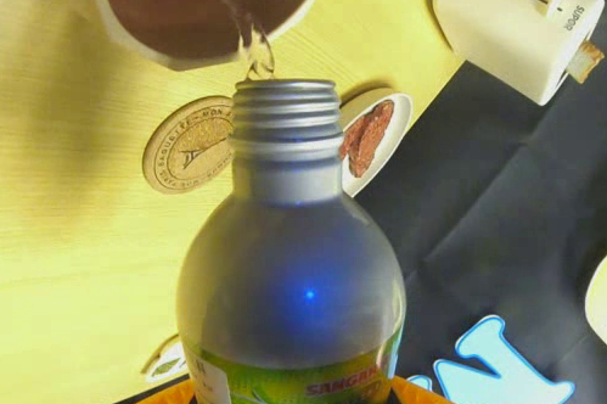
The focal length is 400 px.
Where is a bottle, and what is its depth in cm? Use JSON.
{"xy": [292, 279], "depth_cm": 8.4}
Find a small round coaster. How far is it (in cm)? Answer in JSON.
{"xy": [184, 151], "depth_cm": 27.6}
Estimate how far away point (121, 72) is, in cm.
19.4
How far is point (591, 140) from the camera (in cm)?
53.6
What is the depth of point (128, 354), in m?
0.444
